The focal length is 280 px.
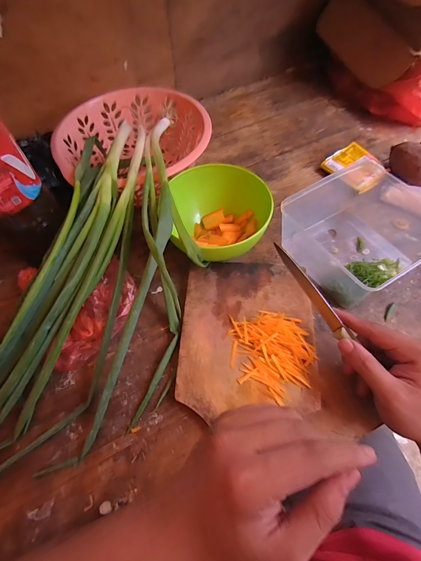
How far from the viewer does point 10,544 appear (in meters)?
0.252

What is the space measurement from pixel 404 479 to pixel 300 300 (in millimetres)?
331

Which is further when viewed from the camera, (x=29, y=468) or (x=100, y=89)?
(x=100, y=89)

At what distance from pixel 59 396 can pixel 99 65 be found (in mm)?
557

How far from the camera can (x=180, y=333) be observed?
0.356 meters

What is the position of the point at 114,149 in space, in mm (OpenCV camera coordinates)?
(-133, -179, 402)

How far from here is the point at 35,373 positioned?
30.7 cm

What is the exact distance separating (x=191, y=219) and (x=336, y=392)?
1.024ft

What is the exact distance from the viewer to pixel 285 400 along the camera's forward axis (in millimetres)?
306

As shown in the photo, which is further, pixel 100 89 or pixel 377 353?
pixel 100 89

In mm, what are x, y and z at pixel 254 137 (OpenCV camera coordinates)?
(88, -284, 587)

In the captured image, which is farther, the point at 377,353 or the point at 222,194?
the point at 222,194

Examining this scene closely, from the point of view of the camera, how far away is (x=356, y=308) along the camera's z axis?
1.250ft

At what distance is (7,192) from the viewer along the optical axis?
0.303m

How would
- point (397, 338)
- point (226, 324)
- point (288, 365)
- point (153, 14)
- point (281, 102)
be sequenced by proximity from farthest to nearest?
point (281, 102)
point (153, 14)
point (226, 324)
point (288, 365)
point (397, 338)

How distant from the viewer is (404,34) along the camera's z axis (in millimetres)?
535

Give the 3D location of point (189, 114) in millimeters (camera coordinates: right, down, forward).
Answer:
(-36, -282, 502)

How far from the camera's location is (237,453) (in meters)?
0.164

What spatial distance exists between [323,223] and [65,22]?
1.679 feet

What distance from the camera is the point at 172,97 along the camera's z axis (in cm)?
50.7

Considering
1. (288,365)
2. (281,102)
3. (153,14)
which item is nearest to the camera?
(288,365)

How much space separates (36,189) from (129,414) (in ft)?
0.922

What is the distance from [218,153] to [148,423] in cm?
48.8
